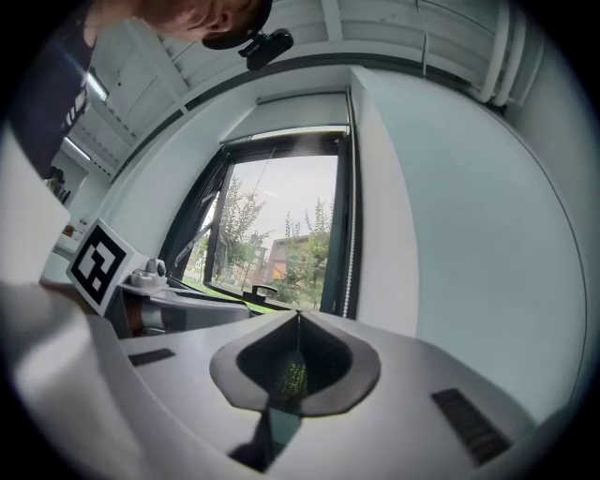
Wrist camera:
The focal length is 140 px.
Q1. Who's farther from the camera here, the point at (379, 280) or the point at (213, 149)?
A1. The point at (213, 149).

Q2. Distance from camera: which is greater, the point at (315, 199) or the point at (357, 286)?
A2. The point at (315, 199).

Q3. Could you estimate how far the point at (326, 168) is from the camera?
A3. About 25.0 inches.

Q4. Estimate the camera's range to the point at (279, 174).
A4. About 27.1 inches.

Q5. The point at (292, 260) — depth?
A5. About 23.4 inches.

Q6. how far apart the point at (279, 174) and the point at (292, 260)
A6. About 17.4 inches.

